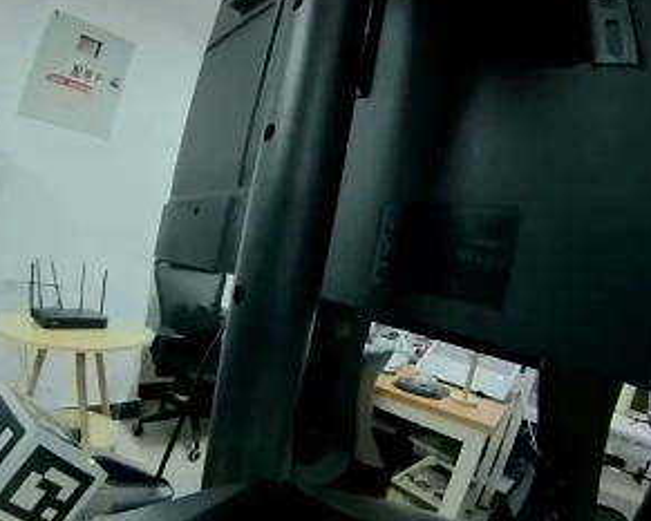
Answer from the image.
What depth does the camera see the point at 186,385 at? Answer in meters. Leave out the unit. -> 1.8
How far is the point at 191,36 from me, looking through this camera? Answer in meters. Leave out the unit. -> 2.0
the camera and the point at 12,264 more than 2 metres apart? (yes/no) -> No.
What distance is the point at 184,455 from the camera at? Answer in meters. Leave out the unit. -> 1.7
